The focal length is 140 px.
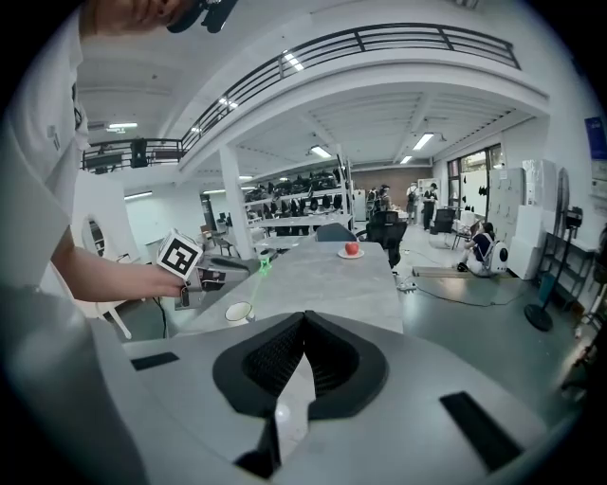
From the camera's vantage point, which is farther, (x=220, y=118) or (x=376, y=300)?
(x=220, y=118)

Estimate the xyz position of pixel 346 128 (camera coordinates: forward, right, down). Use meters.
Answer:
(2.626, 0.936, -2.516)

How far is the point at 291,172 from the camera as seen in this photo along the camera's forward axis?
231.1 cm

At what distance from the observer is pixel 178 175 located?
10.694 ft

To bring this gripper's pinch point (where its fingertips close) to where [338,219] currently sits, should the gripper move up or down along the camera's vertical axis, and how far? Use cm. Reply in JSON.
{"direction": "up", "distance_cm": 35.8}

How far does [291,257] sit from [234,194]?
2.25 meters

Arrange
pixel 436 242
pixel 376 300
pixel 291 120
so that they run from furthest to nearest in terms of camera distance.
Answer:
pixel 436 242 → pixel 291 120 → pixel 376 300

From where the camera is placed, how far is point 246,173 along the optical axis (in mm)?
4690

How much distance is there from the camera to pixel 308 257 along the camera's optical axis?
0.89 meters

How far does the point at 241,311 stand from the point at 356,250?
0.65 m

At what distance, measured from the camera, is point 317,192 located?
1846 mm

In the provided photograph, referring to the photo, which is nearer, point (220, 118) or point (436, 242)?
point (220, 118)

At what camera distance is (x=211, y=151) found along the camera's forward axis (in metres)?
2.37

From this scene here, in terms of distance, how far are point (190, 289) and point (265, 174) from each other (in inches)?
92.51

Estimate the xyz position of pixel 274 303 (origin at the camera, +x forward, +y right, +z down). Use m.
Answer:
(0.502, -0.111, 0.231)

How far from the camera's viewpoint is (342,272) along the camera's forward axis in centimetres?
65.1

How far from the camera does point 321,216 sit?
7.288 feet

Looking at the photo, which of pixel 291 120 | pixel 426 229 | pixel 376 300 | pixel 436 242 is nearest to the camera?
pixel 376 300

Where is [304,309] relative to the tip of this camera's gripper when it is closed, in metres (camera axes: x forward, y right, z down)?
(0.351, 0.009, 0.176)

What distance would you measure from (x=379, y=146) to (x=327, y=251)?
4558 millimetres

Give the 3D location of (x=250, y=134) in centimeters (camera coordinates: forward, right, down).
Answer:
(204.8, -92.0, -183.7)

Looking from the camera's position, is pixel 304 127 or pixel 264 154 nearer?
pixel 304 127

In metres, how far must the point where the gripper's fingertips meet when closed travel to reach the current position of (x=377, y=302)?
0.43

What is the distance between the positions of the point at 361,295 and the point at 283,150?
14.022 feet

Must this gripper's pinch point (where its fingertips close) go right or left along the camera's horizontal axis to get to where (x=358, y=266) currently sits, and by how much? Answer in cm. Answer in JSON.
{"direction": "right", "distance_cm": 27.2}

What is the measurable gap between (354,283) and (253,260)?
106.90 inches

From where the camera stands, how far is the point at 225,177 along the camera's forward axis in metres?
2.43
